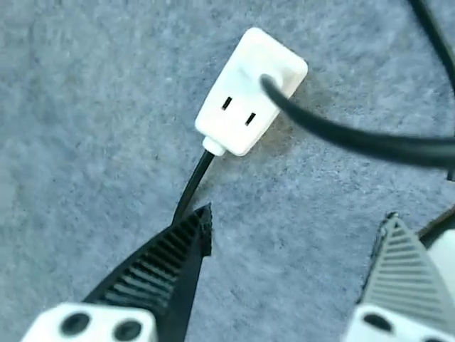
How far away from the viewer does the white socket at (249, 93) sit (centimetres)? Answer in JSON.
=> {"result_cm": 14.7}
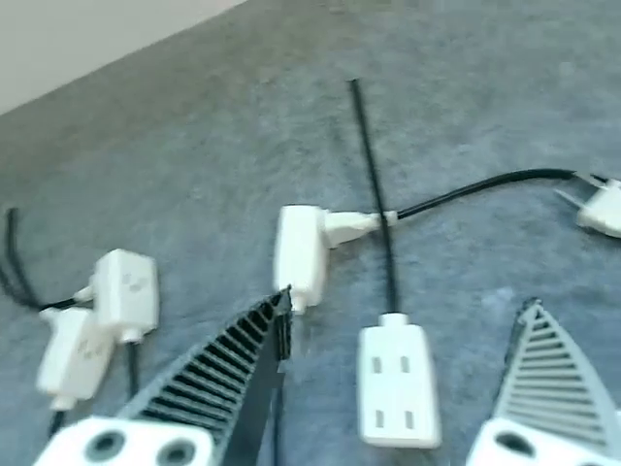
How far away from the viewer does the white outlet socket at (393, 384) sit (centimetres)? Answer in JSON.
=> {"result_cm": 20.0}
